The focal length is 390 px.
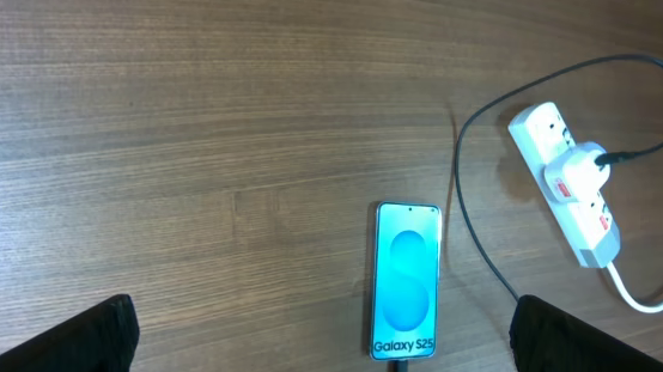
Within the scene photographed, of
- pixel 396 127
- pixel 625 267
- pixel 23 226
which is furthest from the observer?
pixel 625 267

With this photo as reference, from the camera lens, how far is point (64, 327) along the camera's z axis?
7.4 centimetres

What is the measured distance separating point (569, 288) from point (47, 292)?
1.711ft

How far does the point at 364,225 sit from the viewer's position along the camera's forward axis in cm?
36.7

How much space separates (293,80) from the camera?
0.349 metres

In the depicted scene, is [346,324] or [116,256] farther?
[346,324]

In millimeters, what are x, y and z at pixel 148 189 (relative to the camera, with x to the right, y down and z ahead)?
(-142, 3, 301)

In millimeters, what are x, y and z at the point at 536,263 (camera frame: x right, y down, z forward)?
(235, 89, 444)

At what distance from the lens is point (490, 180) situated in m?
0.426

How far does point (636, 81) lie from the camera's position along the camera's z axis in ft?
1.750

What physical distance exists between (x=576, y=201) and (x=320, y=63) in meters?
0.304

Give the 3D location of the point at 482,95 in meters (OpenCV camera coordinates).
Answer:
(0.168, -0.101, 0.430)

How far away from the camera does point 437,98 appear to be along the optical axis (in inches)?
16.00

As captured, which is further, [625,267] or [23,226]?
[625,267]

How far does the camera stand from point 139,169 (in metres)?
0.299

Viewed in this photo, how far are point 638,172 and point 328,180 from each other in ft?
1.480

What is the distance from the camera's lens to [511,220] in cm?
43.4

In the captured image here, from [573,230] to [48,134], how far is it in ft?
1.723

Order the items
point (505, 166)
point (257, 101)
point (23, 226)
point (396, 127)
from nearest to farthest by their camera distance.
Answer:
point (23, 226) → point (257, 101) → point (396, 127) → point (505, 166)

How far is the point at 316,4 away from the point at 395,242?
0.776 feet

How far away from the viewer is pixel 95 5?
0.293m

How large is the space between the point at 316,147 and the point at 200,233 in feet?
0.409

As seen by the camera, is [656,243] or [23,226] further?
[656,243]
